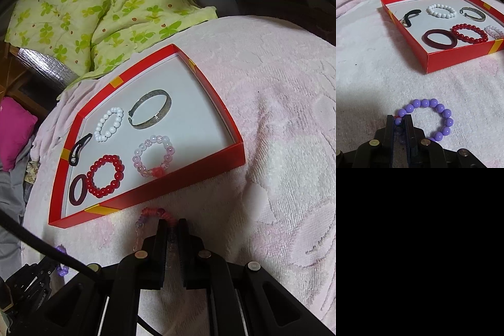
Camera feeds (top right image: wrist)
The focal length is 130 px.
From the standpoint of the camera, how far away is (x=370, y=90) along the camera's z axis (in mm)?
147

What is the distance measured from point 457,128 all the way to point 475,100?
4.0 centimetres

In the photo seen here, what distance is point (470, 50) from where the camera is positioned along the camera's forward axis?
148mm

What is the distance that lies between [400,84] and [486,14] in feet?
1.024

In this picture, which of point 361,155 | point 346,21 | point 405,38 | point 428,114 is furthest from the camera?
point 346,21

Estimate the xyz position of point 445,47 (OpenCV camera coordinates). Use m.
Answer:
(0.037, -0.052, 0.173)

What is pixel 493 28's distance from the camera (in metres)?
0.219

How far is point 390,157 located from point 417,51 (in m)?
0.126

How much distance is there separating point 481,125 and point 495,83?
64 millimetres

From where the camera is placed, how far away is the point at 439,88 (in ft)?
0.488

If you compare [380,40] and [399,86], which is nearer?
[399,86]

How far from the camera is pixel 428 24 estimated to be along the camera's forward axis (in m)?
0.215

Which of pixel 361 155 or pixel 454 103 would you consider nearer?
pixel 361 155

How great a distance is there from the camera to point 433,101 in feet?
0.444

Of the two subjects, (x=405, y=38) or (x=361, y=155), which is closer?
(x=361, y=155)

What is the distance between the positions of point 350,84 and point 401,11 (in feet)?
0.674

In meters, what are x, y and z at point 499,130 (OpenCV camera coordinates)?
(0.098, 0.052, 0.120)

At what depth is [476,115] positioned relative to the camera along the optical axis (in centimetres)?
13.0

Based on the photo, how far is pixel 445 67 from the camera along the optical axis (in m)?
0.159

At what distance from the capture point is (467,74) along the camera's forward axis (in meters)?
0.159

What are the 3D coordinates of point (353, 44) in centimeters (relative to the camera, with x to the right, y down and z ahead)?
(-12.2, -7.7, 20.3)

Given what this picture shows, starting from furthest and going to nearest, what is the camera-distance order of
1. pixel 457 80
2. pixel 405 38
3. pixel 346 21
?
pixel 346 21, pixel 405 38, pixel 457 80

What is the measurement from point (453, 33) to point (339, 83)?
197mm
